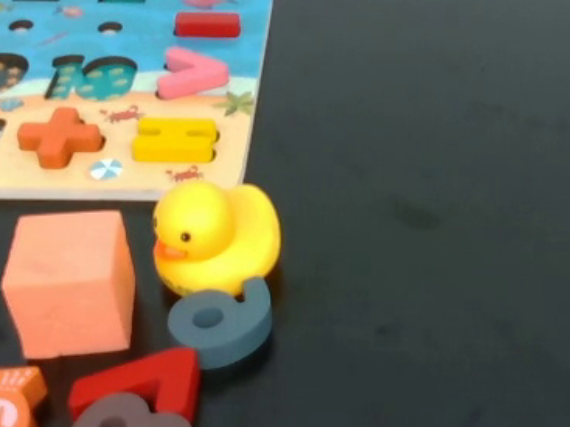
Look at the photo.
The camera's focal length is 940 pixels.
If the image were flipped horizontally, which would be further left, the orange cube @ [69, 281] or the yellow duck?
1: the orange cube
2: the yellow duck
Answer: 2
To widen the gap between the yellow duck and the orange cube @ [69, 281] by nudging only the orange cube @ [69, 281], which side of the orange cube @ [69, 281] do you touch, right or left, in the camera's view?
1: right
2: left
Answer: 1
